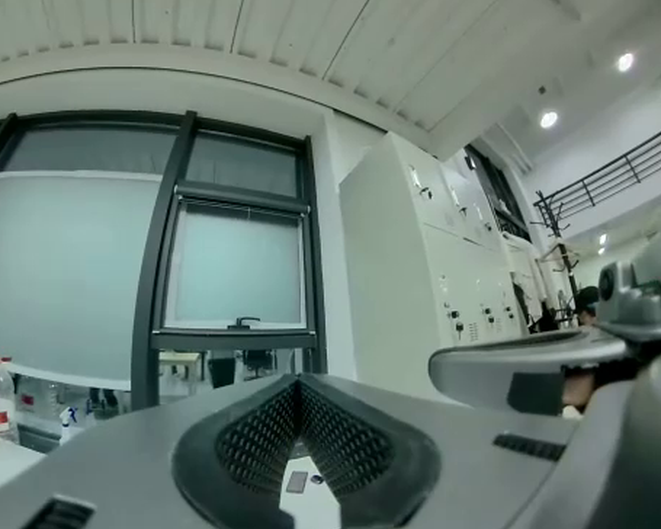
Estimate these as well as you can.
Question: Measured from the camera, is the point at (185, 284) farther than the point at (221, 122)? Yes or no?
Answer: no

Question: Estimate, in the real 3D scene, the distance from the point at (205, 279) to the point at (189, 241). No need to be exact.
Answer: 238 millimeters

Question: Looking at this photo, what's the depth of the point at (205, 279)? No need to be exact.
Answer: 1041 millimeters

